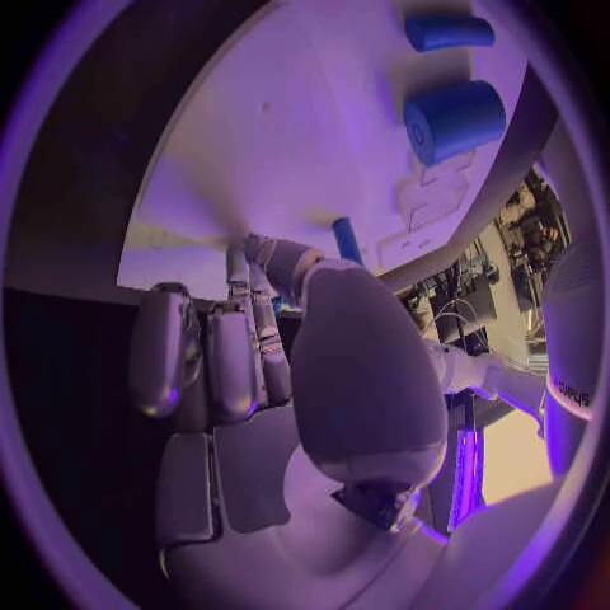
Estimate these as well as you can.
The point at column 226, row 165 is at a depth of 7.5 cm.
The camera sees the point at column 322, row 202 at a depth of 12.3 cm.
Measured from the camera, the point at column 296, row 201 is 11.5 cm away.
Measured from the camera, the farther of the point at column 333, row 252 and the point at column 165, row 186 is the point at column 333, row 252.
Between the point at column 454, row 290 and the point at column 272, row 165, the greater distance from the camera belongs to the point at column 454, row 290.
